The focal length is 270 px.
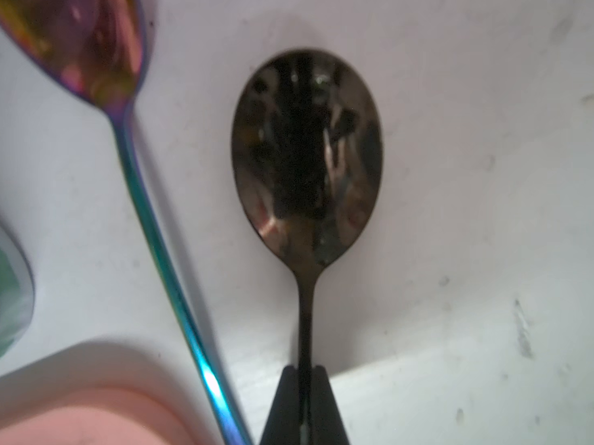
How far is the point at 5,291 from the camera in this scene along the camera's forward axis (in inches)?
3.54

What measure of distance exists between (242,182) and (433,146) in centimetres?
5.6

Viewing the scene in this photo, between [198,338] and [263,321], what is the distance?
0.024m

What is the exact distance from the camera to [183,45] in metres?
0.080

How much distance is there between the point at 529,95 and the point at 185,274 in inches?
4.60

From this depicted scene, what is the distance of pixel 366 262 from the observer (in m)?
0.089

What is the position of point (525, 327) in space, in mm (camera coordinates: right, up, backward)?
(76, -33, -88)

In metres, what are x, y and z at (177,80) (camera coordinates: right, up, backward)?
(-0.036, 0.039, -0.082)

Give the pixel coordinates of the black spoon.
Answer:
[306,155]

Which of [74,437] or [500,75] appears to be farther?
[74,437]

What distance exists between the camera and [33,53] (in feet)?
0.222

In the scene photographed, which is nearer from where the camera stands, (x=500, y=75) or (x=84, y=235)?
(x=500, y=75)

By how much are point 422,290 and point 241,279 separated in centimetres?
6.1

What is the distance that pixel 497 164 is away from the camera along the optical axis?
7.9 cm

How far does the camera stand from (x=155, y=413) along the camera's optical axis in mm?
108

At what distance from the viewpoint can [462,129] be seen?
0.255 ft

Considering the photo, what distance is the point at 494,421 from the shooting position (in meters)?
0.097

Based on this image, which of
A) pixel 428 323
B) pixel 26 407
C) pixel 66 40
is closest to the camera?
pixel 66 40

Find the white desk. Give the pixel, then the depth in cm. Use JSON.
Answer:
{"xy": [502, 197], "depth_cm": 8.0}
